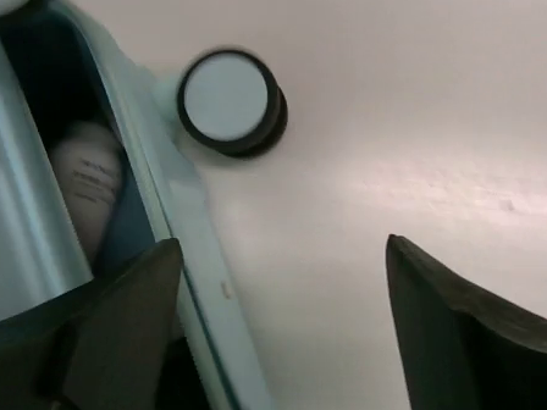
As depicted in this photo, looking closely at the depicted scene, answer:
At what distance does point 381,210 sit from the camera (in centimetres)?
29.4

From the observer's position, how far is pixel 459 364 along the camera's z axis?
0.08 metres

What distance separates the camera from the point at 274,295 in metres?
0.30

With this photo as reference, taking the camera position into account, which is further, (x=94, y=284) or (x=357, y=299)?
(x=357, y=299)

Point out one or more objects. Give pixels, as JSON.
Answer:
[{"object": "caster wheel", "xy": [230, 101]}]

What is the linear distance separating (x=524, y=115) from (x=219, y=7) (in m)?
0.21

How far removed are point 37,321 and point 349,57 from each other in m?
0.26

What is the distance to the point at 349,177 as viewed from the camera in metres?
0.30

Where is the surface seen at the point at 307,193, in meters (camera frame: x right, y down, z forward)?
(0.021, -0.007, 0.303)

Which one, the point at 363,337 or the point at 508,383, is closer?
the point at 508,383

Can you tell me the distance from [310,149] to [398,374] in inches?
5.74

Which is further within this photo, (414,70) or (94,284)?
(414,70)

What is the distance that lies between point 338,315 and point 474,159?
0.13m

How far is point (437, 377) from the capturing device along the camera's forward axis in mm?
93

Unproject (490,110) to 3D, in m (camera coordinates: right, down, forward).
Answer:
(0.134, -0.058, 0.288)

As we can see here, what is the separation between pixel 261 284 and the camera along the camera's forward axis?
0.30 m

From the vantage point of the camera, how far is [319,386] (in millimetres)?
293

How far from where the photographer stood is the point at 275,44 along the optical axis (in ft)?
1.03
